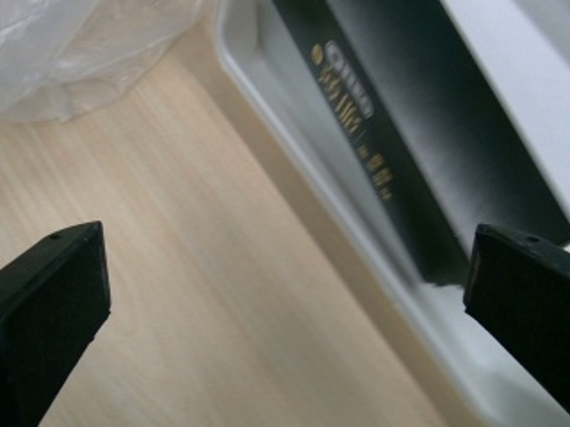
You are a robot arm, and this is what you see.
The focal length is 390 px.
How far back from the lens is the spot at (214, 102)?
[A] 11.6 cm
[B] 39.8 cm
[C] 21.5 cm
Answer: C
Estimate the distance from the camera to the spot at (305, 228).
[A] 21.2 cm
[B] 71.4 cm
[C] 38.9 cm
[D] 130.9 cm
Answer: A
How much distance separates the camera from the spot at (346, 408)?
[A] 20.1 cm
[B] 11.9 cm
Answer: A
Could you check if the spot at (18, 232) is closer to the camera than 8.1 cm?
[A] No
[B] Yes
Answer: A
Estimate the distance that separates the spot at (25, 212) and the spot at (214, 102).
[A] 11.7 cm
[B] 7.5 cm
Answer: A
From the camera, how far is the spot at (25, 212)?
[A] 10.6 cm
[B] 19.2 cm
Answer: B
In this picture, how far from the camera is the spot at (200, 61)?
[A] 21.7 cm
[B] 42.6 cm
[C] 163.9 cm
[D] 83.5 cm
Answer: A
